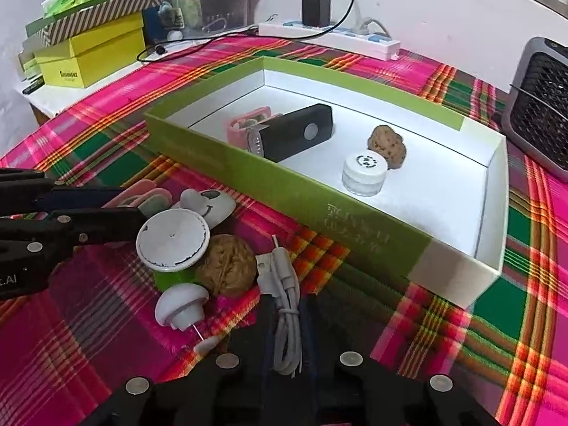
Question: Were the white cap @ 366,167 and the walnut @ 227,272 swapped, would the camera then see the walnut to the right or left of the white cap @ 366,167?
A) left
B) right
Answer: B

Question: Drawing a vertical line through the white cap @ 366,167, how many of the walnut and the white cap @ 366,167 lie strictly to its right in the picture: none or one?
A) none
B) one
Answer: A

